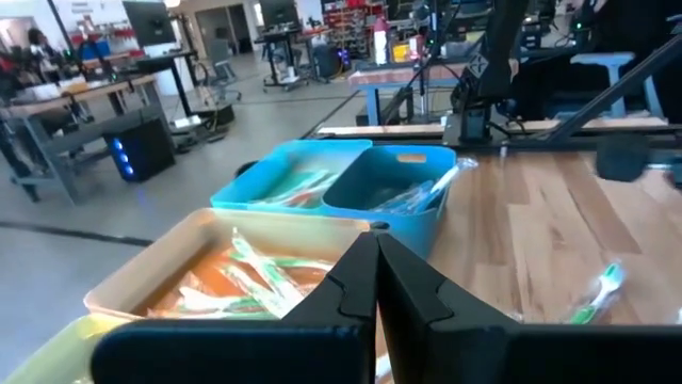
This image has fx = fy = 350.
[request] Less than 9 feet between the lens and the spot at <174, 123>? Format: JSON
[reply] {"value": false}
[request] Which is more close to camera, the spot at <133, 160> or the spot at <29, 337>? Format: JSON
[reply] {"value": "spot at <29, 337>"}
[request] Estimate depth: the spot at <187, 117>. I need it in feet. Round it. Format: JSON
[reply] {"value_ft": 14}
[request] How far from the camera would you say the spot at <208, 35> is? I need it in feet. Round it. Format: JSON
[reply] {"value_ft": 17}
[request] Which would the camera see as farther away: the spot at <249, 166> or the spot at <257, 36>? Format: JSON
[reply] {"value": "spot at <257, 36>"}
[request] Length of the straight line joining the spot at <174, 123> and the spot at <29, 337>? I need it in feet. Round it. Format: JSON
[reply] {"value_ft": 10}
